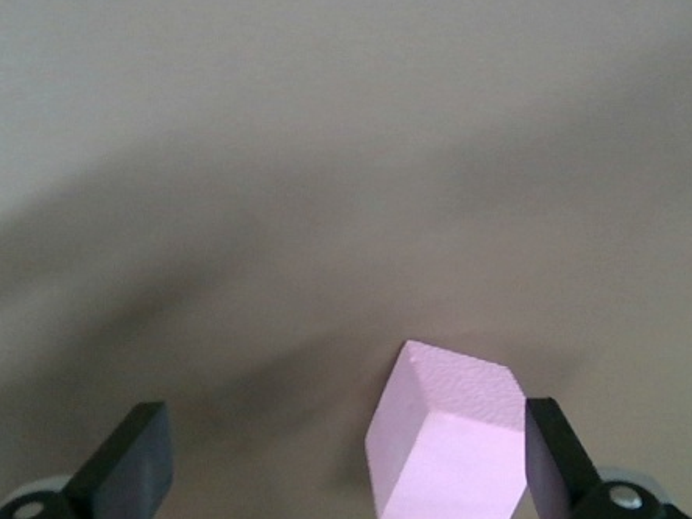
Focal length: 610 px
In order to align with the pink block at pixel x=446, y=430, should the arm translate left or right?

right

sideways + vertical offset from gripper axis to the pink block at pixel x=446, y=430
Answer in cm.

3.5cm to the right; 5.3cm down

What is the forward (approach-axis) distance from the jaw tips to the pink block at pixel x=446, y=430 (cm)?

~8.4cm

